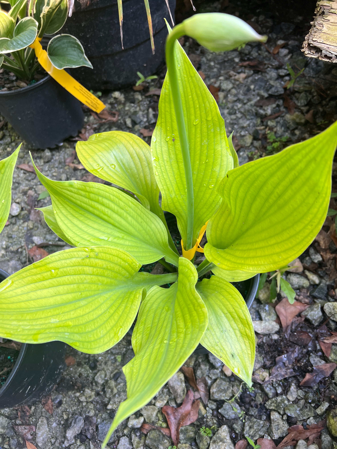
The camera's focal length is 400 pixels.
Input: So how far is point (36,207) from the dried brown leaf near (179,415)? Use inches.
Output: About 16.4in.
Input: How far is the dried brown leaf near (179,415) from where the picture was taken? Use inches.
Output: About 21.7in.
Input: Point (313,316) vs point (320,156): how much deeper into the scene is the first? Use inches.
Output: About 11.4in.
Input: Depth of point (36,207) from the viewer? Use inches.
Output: About 28.2in.
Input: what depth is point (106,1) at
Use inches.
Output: About 25.6in.
